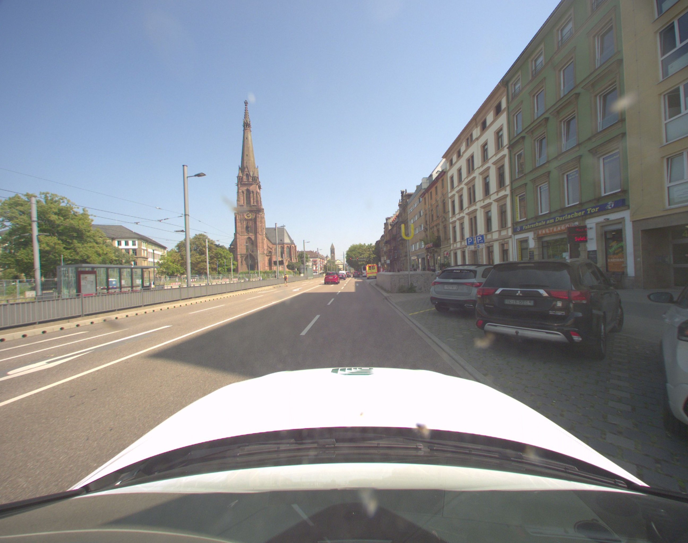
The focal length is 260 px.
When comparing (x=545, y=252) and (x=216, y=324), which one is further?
(x=545, y=252)

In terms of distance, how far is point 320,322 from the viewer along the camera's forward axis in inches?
313

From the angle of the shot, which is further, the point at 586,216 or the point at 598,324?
the point at 586,216

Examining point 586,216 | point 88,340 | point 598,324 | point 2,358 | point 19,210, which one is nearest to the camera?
point 598,324

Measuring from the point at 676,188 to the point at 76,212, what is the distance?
96.0 metres

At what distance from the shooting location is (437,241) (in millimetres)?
39809

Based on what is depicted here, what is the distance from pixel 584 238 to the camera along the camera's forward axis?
1456 centimetres

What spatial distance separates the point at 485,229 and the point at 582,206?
11.2 meters

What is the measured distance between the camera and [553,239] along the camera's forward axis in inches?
702

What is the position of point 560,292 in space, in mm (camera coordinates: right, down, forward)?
(3283, 349, 3986)

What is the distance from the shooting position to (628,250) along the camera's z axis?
41.7 feet

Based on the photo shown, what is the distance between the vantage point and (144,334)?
704 cm

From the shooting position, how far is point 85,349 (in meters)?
5.72

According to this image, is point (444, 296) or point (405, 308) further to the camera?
point (405, 308)

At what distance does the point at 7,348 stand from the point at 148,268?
23002 millimetres

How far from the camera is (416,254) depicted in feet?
184

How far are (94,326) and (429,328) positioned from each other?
38.0 ft

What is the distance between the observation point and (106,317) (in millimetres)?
10792

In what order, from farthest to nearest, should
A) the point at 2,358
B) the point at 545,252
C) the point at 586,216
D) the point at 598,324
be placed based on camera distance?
1. the point at 545,252
2. the point at 586,216
3. the point at 2,358
4. the point at 598,324

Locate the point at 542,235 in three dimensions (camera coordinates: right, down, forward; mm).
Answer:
(13700, -2445, 18200)

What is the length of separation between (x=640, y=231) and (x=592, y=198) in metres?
3.29

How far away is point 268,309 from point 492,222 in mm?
23152

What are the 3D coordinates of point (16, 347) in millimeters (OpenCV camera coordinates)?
(-8420, 1944, 6528)
